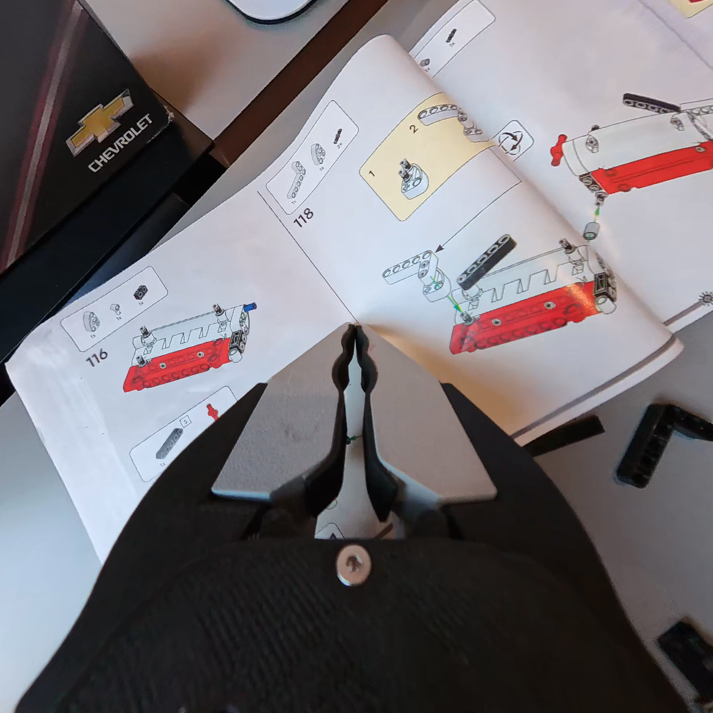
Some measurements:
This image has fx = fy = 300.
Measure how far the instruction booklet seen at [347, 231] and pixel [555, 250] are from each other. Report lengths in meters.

0.094 meters

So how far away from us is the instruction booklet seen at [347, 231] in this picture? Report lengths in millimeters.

153 millimeters

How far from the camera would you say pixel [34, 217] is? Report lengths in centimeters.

17.3 centimeters

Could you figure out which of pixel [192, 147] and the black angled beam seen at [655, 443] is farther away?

pixel [192, 147]

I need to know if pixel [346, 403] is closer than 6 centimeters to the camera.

no

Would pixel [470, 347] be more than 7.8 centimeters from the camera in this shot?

yes

